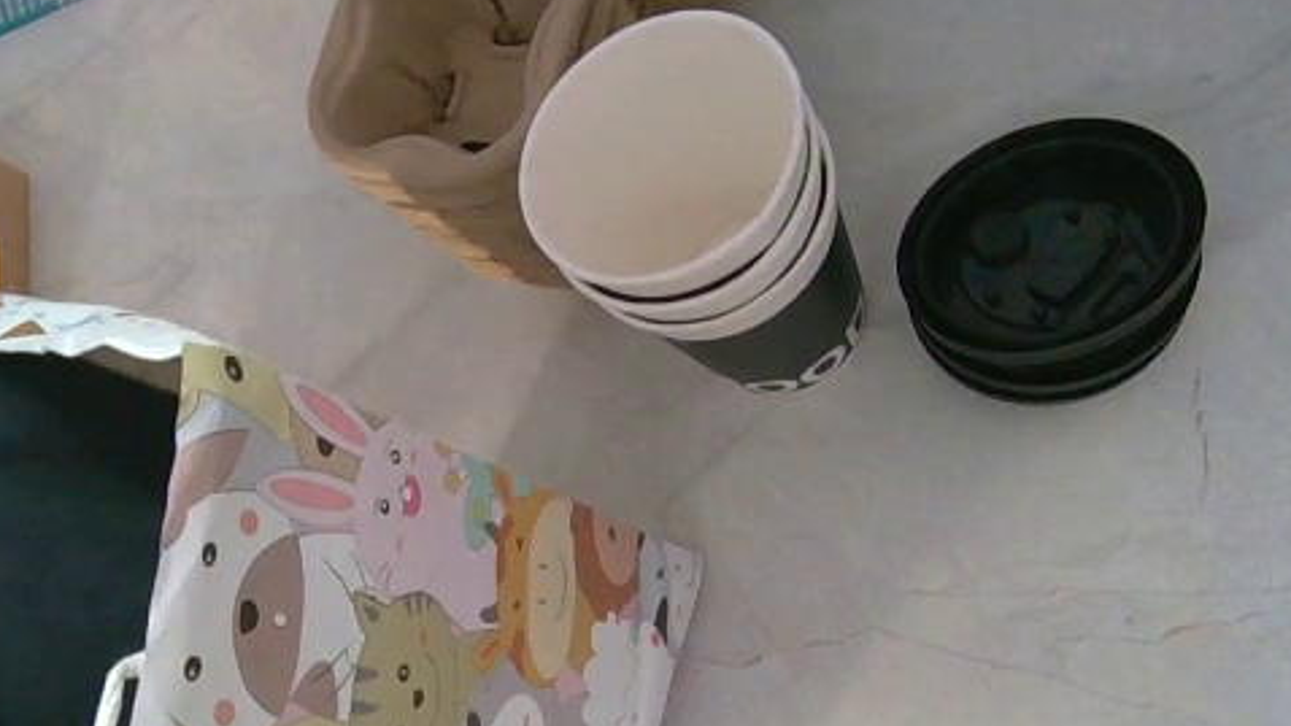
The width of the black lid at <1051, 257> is 9.1 cm.
